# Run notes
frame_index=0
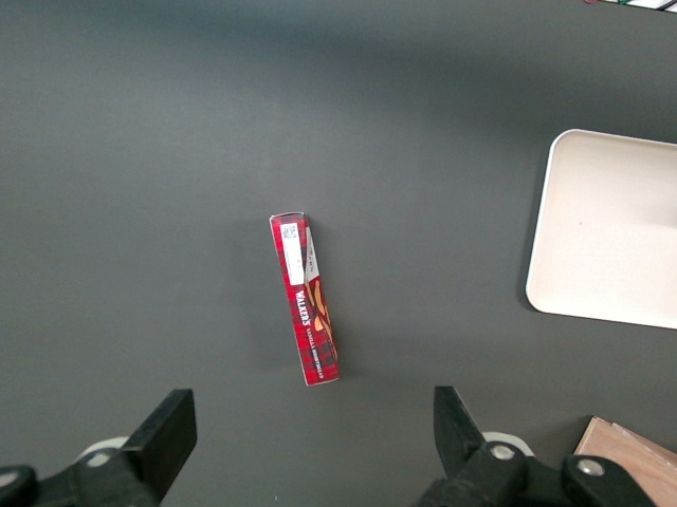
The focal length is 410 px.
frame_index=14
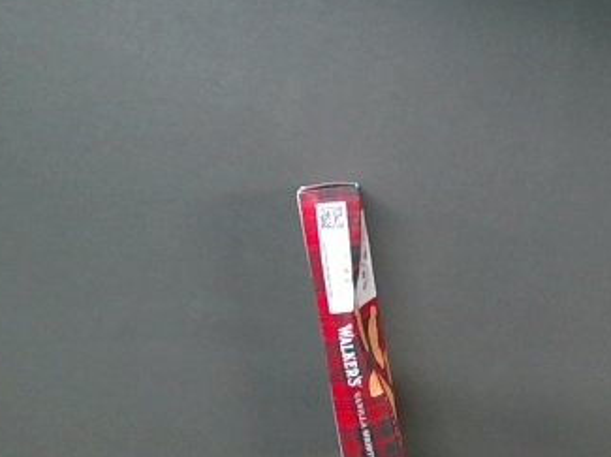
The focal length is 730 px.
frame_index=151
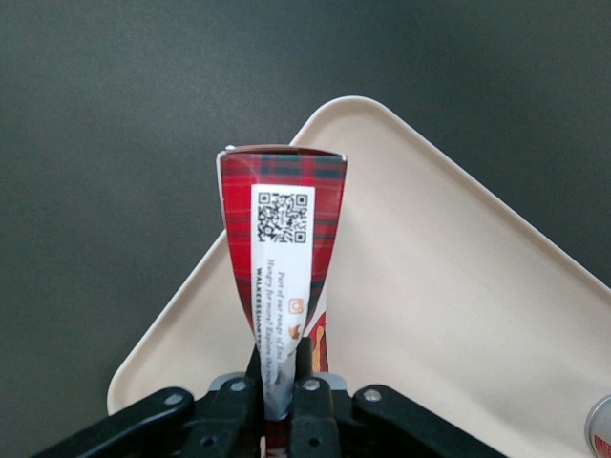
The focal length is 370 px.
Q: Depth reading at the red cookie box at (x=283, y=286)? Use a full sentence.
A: In camera coordinates, the red cookie box at (x=283, y=286) has a depth of 12.0 cm.
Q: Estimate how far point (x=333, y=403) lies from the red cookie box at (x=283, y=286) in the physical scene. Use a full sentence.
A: The distance separating the red cookie box at (x=283, y=286) and point (x=333, y=403) is roughly 3.8 cm.
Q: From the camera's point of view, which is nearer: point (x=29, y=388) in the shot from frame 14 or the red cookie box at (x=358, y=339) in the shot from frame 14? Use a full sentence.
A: Between the red cookie box at (x=358, y=339) in the shot from frame 14 and point (x=29, y=388) in the shot from frame 14, the nearer to the camera turns out to be the red cookie box at (x=358, y=339) in the shot from frame 14.
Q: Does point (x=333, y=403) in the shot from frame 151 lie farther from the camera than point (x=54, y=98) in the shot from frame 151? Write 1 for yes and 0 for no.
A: 0
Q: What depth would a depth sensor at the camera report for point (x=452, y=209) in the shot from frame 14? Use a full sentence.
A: The image puts point (x=452, y=209) in the shot from frame 14 at a depth of 57.3 cm.
